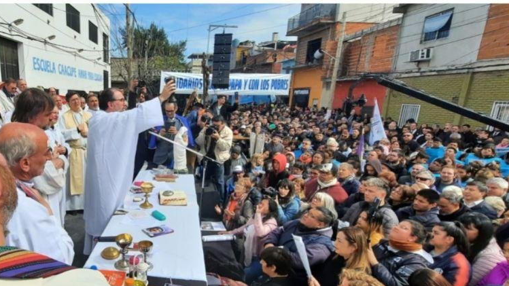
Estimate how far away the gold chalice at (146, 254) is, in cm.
196.7
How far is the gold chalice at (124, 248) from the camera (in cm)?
194.4
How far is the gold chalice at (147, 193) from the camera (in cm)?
304.1
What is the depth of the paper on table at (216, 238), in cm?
372.3
